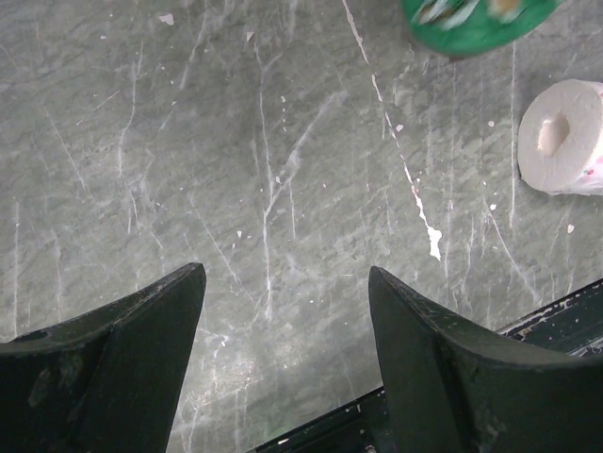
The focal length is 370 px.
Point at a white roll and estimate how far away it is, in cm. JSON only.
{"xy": [560, 142], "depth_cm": 37.6}
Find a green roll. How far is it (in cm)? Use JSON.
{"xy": [453, 27], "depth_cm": 24.8}
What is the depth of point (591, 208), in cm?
44.1
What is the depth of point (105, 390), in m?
0.081
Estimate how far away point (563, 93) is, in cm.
36.3
